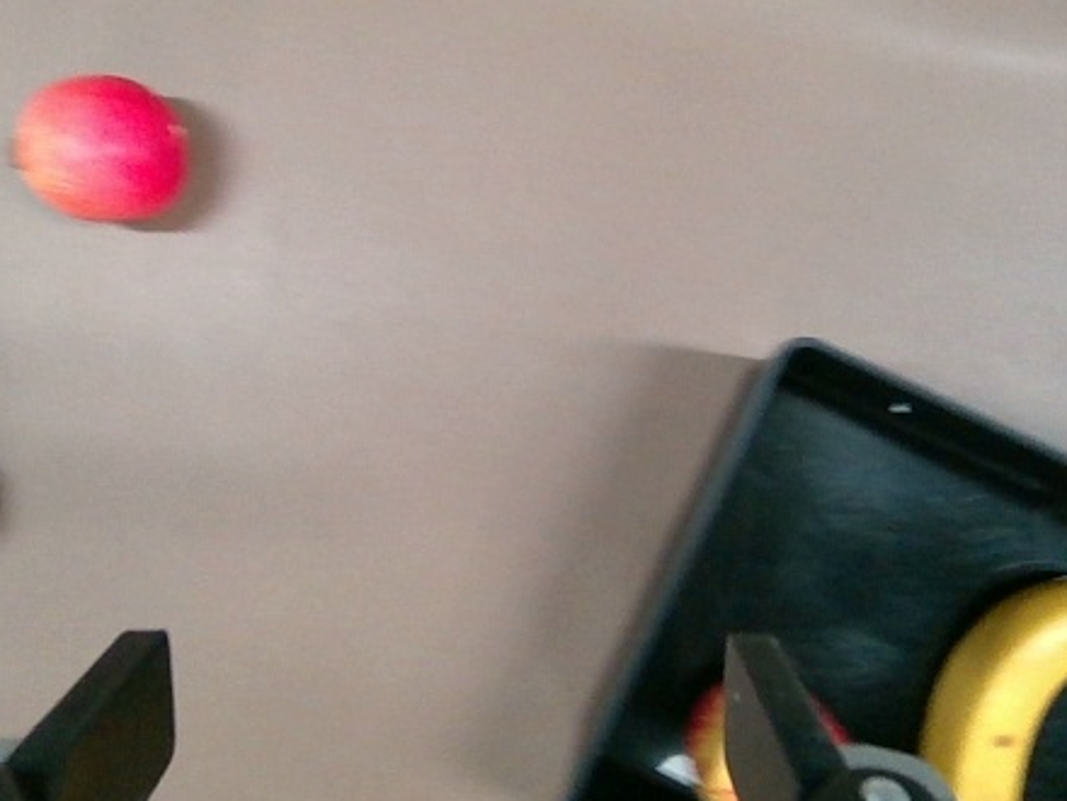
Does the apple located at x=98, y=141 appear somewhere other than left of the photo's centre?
No

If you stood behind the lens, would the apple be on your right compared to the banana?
No

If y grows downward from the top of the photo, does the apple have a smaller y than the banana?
Yes

